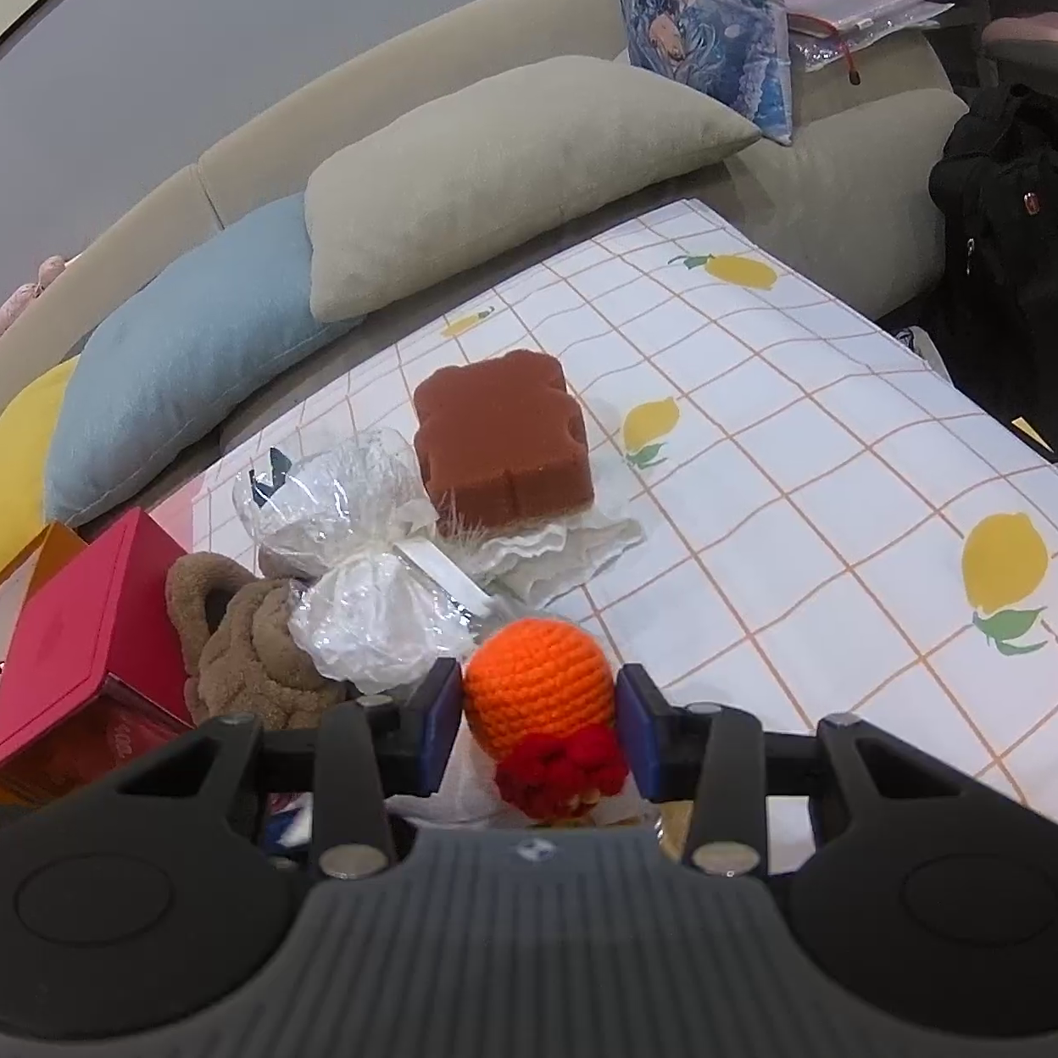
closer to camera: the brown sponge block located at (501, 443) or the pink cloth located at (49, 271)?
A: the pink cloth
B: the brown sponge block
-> B
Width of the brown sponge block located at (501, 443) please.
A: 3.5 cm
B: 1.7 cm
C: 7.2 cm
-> C
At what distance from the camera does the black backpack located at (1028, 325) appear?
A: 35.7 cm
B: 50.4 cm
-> B
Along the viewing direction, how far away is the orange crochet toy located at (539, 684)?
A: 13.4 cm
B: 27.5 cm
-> A
